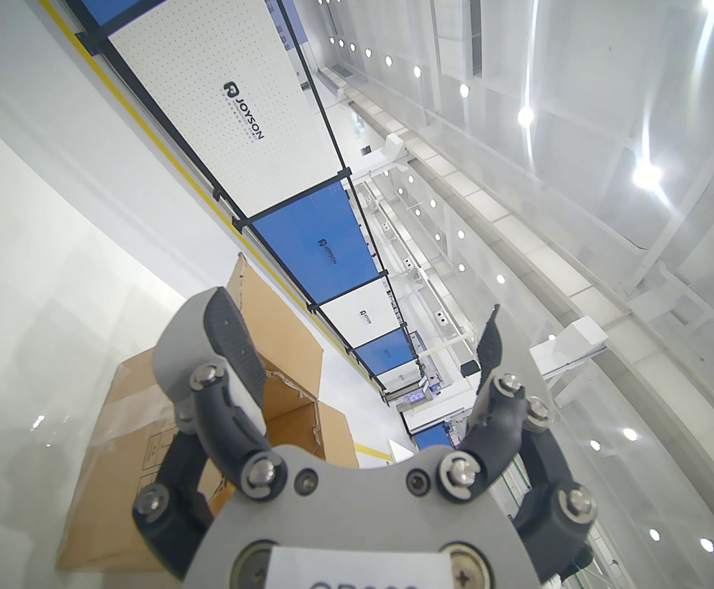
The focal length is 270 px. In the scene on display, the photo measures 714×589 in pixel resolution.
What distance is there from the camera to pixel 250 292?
418 mm

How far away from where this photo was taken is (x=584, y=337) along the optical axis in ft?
20.503

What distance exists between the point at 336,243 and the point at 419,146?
9.328m

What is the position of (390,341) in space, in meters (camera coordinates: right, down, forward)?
(0.471, 0.846, 4.832)

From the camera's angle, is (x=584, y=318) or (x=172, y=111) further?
(x=584, y=318)

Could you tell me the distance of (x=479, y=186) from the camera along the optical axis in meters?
9.109

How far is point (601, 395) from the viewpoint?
6814 millimetres

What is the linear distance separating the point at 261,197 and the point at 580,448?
34.763ft

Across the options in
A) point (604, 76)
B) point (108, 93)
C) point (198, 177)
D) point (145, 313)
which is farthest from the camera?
point (604, 76)

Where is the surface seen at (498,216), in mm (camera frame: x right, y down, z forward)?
(4262, -2483, 8390)

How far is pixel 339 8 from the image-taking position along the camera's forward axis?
32.629 ft

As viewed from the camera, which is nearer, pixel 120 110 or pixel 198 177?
pixel 120 110

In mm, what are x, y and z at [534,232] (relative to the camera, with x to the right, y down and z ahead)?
(5101, -1851, 7912)

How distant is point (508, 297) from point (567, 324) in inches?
73.72

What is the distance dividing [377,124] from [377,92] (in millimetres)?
1822

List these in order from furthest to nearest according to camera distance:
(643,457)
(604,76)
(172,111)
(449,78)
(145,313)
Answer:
1. (449,78)
2. (643,457)
3. (604,76)
4. (172,111)
5. (145,313)

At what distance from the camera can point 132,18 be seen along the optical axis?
1353 millimetres

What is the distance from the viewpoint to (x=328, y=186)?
246.2cm

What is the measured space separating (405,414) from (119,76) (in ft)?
26.515

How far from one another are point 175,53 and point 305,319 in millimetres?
2562

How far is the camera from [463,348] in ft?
28.507

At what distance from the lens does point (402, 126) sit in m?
10.696

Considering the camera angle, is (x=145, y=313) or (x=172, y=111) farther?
(x=172, y=111)
